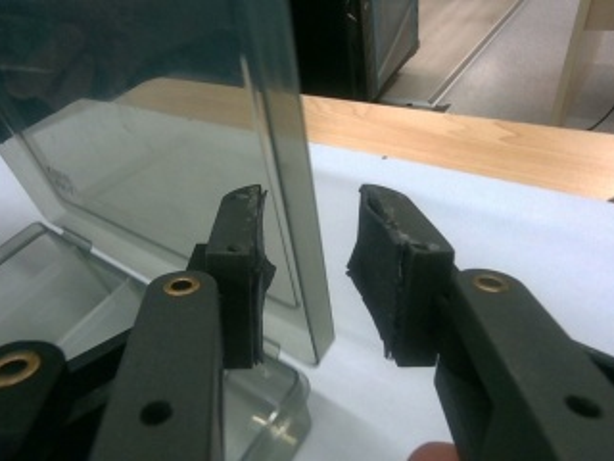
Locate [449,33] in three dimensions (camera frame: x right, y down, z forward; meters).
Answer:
(0.738, -1.021, 2.204)

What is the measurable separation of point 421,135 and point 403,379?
22.2 cm

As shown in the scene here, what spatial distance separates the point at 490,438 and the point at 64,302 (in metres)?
0.218

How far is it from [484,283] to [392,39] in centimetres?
177.5

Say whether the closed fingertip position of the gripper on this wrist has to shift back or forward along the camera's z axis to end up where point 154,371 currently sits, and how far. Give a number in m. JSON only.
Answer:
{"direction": "back", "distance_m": 0.058}

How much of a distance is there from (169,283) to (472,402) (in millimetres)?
56

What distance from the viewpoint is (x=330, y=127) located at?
0.375m

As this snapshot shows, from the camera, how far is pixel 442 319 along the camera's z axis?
82mm

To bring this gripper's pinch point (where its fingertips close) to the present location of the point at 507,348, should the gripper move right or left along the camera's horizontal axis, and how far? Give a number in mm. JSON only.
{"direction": "right", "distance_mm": 27}

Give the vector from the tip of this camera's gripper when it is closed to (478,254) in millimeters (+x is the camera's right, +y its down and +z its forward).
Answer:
(86, 4, 106)

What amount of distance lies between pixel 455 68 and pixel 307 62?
85.7 centimetres

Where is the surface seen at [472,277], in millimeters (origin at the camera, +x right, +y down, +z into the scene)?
(30, 9, 78)

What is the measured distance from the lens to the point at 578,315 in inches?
7.29

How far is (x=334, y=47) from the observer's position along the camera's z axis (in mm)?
1390

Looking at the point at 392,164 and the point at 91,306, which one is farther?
the point at 392,164

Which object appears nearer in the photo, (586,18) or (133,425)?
(133,425)

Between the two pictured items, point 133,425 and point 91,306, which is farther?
point 91,306

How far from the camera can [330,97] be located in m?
1.497

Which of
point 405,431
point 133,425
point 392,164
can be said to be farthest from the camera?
point 392,164

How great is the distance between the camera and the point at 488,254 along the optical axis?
0.217m

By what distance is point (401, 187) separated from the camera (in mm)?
268

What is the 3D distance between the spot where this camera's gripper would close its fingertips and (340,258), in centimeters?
12.1

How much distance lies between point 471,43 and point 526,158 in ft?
6.785

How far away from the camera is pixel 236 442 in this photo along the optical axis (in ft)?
0.543

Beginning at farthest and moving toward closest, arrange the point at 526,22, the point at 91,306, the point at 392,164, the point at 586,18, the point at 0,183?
the point at 526,22 → the point at 586,18 → the point at 0,183 → the point at 392,164 → the point at 91,306

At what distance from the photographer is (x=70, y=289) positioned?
0.214 m

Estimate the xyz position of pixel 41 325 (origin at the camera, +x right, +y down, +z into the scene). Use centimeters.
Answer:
(-13.8, 4.9, 20.6)
